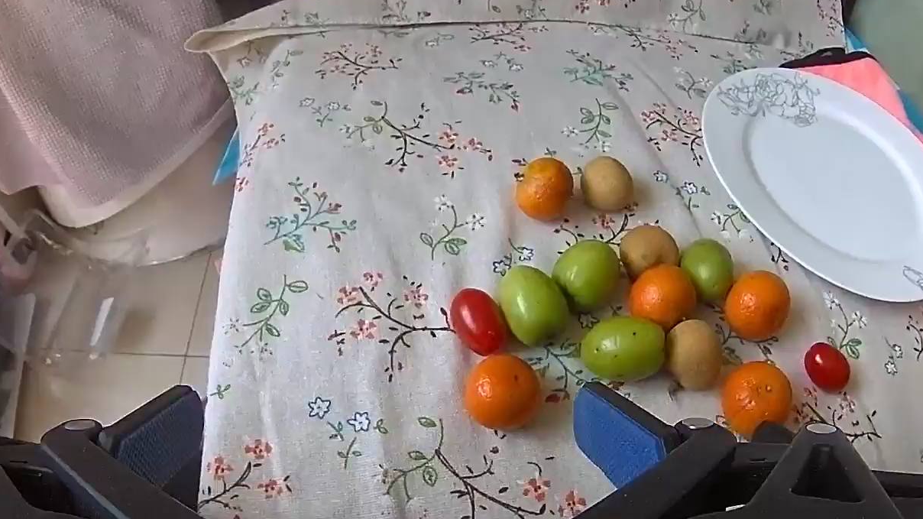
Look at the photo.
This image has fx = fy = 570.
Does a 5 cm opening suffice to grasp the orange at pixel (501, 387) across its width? yes
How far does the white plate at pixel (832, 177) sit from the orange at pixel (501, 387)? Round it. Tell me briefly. That's roughly 27 cm.
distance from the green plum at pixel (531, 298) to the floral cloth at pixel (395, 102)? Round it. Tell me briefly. Around 17 cm, point to point.
